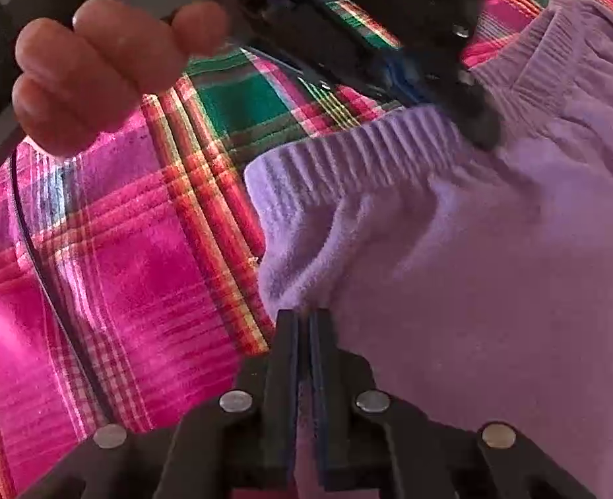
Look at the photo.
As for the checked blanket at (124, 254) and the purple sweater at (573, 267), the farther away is the checked blanket.
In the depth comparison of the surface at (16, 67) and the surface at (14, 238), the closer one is the surface at (16, 67).
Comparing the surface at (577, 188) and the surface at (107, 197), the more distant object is the surface at (107, 197).
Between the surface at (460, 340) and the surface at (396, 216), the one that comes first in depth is the surface at (460, 340).
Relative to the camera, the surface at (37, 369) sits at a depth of 133 mm.
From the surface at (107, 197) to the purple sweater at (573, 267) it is 203 mm.
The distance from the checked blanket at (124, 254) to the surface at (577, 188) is 196 mm.
